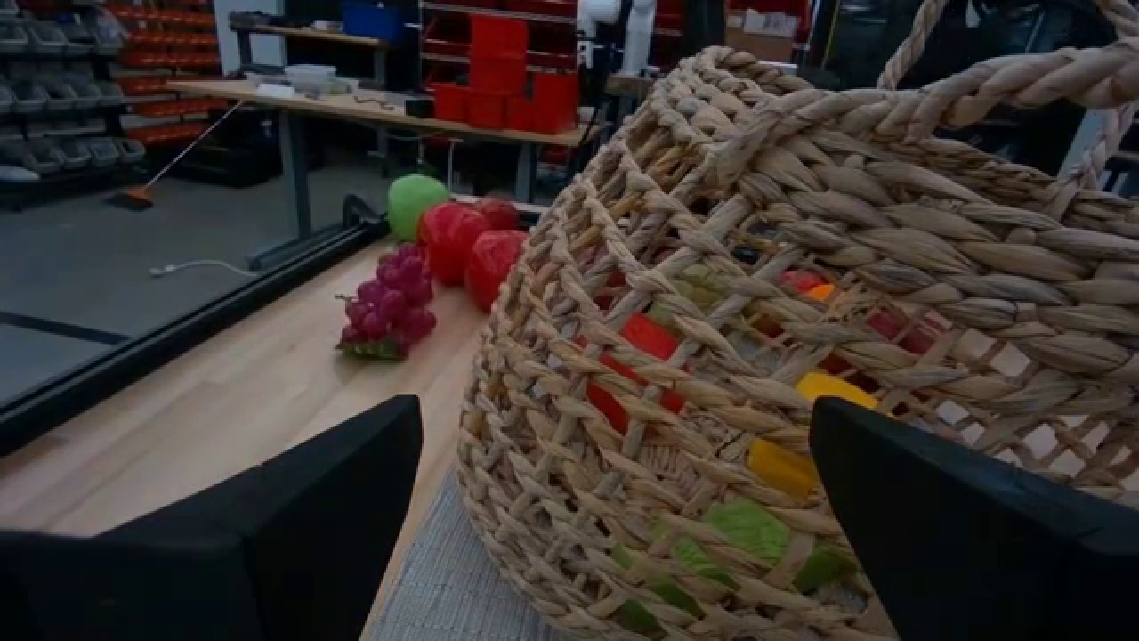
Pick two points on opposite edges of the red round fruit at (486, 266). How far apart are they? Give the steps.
True size ≈ 7.1 cm
Edge pixels: (472, 295), (507, 229)
Apparent size = sqrt((507 - 472)^2 + (295 - 229)^2) = 75 px
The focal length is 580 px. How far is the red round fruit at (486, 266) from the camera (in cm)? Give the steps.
Distance from the camera = focal length * true size / apparent size = 580 * 7.1 / 75 = 54.9 cm
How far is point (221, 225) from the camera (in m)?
3.264
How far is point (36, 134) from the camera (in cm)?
337.1
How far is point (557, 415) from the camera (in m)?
0.203
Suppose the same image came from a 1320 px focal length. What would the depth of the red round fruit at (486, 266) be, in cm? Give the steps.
Distance from the camera = focal length * true size / apparent size = 1320 * 7.1 / 75 = 125.0 cm
